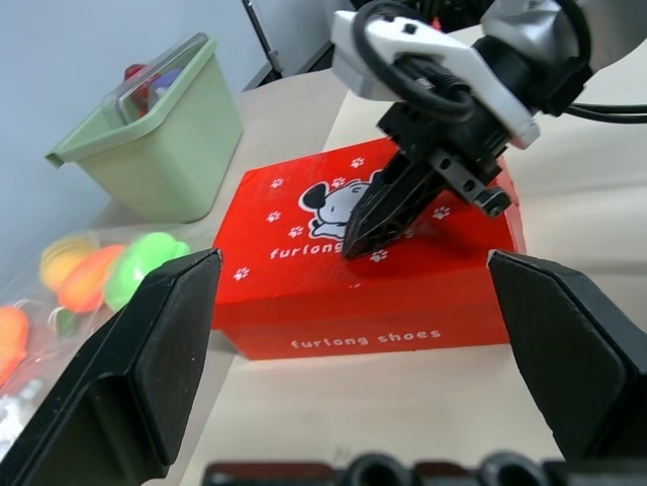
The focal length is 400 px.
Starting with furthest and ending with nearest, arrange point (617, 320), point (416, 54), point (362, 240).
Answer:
point (362, 240) > point (416, 54) > point (617, 320)

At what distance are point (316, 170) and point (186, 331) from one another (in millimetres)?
258

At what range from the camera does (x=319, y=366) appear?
0.898ft

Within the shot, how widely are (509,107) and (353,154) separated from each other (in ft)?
0.503

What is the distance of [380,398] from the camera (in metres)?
0.238

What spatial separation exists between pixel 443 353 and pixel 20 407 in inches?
13.78

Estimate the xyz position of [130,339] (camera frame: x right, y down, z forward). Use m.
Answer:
(-0.031, 0.015, 0.063)

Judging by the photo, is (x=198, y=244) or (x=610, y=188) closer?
(x=610, y=188)

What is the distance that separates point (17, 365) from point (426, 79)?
458mm

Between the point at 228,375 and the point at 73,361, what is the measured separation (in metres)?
0.252

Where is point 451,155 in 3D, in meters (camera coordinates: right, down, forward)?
(0.059, -0.041, 0.184)

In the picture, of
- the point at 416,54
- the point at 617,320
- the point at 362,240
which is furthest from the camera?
the point at 362,240

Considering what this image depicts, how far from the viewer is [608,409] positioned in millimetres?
62

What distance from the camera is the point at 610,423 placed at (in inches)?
2.47

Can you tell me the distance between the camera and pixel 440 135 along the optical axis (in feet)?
0.580

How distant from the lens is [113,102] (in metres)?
0.544

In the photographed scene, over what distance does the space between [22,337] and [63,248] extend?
0.123 meters

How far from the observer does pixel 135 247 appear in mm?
423

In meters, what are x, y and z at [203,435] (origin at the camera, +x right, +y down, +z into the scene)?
(-0.081, 0.130, 0.267)

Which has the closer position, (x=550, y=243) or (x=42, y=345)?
(x=550, y=243)

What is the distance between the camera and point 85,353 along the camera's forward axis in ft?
0.203

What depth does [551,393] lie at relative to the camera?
0.251 ft

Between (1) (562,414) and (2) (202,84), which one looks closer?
(1) (562,414)
